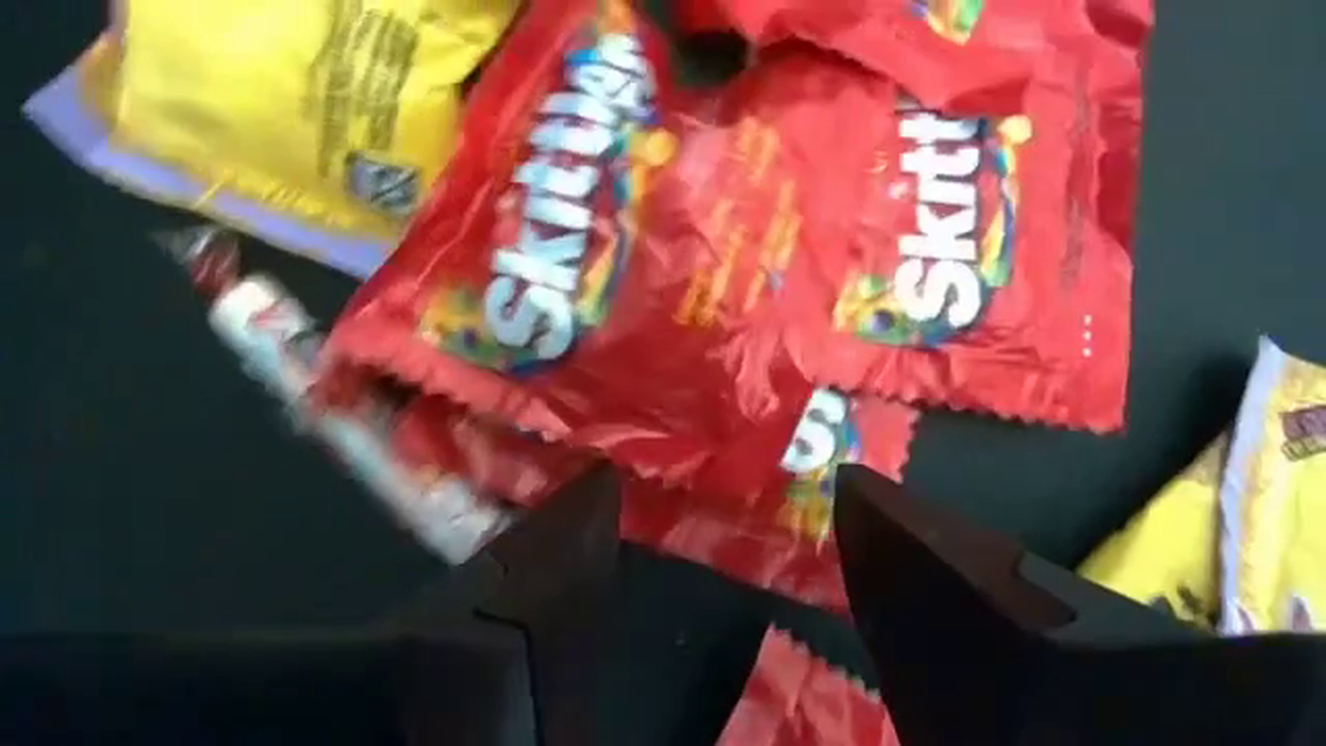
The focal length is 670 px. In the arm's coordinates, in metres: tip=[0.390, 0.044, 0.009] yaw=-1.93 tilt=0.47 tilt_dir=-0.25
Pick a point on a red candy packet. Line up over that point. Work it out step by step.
Red candy packet: at (809, 705)
Spot straight below the gripper: (735, 488)
Gap right in the picture ≈ 0.013 m
Gap up in the picture ≈ -0.037 m
Picture right, in the arm's axes = (cos(yaw), sin(yaw)) = (cos(-1.93), sin(-1.93)) = (-0.352, -0.936)
Picture up, in the arm's axes = (-sin(yaw), cos(yaw)) = (0.936, -0.352)
Move = gap right × picture right + gap up × picture up = 0.013 × (-0.352, -0.936) + (-0.037) × (0.936, -0.352) = (-0.039, 0.001) m
Goal = tip + move = (0.390, 0.044) + (-0.039, 0.001) = (0.351, 0.045) m
Length of the move = √((-0.039)² + 0.001²) = 0.039 m
Lined up before moving (within 0.02 m)? 0.039 ≥ 0.02, so no
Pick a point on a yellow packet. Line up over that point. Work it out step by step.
Yellow packet: at (1273, 488)
Spot straight below the gripper: (735, 488)
Gap right in the picture ≈ 0.090 m
Gap up in the picture ≈ 0.001 m
Picture right, in the arm's axes = (cos(yaw), sin(yaw)) = (cos(-1.93), sin(-1.93)) = (-0.352, -0.936)
Picture up, in the arm's axes = (-sin(yaw), cos(yaw)) = (0.936, -0.352)
Move = gap right × picture right + gap up × picture up = 0.090 × (-0.352, -0.936) + 0.001 × (0.936, -0.352) = (-0.031, -0.085) m
Goal = tip + move = (0.390, 0.044) + (-0.031, -0.085) = (0.359, -0.041) m
Length of the move = √((-0.031)² + (-0.085)²) = 0.090 m
Lined up before moving (within 0.02 m)? 0.090 ≥ 0.02, so no
